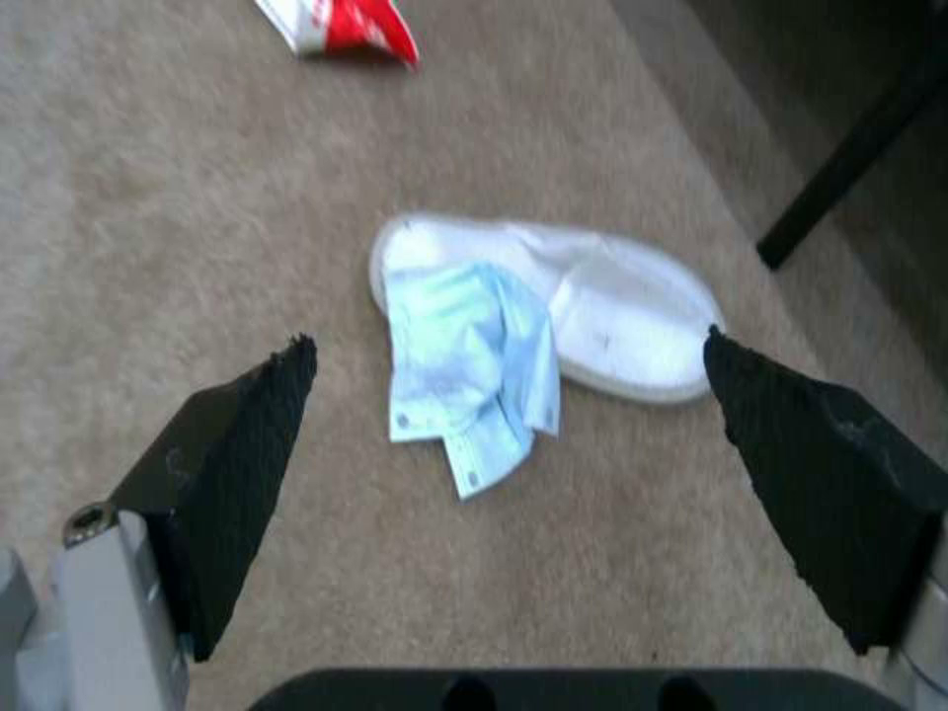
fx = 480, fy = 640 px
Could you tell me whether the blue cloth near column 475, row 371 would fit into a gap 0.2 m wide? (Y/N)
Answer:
Y.
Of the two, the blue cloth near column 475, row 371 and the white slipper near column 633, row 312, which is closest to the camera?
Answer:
The blue cloth, I think.
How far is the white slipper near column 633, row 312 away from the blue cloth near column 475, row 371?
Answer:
About 13 cm apart.
